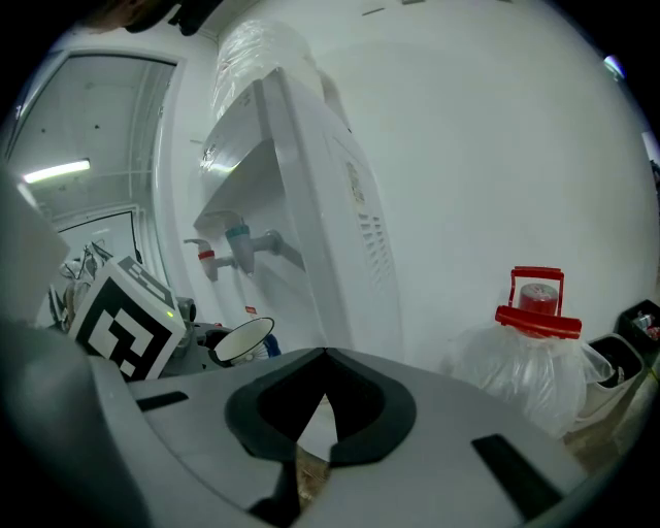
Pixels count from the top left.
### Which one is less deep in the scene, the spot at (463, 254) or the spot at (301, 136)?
the spot at (301, 136)

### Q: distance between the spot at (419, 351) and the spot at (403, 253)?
0.265 metres

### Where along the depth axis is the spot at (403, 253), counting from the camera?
0.333 metres

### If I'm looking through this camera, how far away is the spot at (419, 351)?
0.351 metres

